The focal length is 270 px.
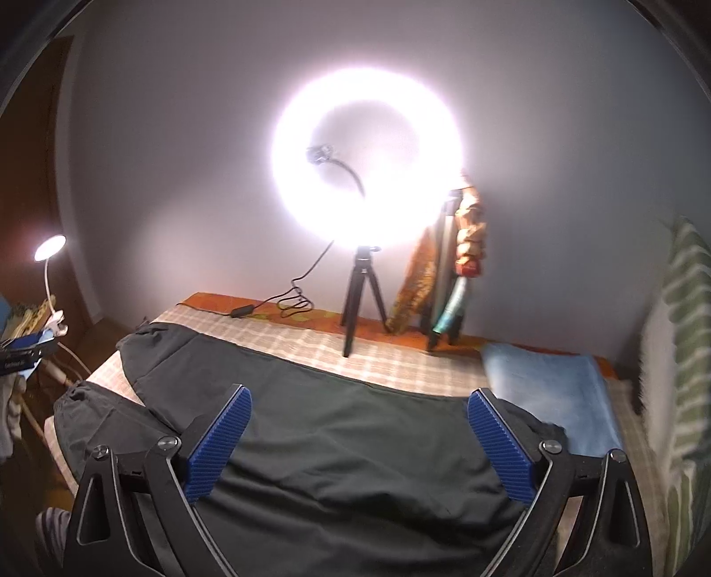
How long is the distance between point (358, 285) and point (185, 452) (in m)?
0.434

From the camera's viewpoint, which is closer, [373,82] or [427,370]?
[373,82]

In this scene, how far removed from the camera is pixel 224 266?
2.140 feet

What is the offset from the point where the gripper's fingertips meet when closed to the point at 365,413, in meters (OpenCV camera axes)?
(0.011, 0.122, 0.259)

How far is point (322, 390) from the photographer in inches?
16.81

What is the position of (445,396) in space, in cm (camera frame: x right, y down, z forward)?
(14.1, 14.3, 40.8)

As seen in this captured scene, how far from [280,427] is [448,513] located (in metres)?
0.249

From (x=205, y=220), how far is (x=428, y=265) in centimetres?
53.8

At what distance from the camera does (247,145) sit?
0.464 metres

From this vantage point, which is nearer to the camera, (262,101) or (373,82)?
(373,82)

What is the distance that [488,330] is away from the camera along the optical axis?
1.861 feet

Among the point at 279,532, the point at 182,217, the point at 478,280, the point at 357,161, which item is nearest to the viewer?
the point at 279,532

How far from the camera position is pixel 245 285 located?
2.185 feet

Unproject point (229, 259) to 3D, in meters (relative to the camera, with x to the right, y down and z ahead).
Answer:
(-0.324, -0.119, 0.636)

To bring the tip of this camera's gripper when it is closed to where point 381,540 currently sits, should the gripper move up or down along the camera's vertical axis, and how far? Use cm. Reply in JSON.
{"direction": "down", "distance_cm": 21.7}

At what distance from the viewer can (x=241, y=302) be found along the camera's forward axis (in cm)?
65.6

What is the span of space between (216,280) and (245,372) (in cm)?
36.0

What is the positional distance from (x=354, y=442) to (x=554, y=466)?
1.042 ft

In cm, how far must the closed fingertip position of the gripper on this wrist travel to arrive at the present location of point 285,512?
24.0

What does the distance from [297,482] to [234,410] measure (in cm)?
24.4

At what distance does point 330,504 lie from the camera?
0.820 ft

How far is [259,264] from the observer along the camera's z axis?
0.619 meters

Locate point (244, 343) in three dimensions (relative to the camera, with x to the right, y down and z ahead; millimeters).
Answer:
(-227, 73, 519)

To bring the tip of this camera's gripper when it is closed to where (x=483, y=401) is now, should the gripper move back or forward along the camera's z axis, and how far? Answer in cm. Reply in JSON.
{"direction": "back", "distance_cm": 3.3}

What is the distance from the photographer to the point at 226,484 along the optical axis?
252 mm

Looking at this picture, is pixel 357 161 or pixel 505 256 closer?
pixel 357 161

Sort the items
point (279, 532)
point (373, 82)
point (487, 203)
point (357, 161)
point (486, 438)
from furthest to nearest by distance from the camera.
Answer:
point (487, 203)
point (357, 161)
point (373, 82)
point (279, 532)
point (486, 438)
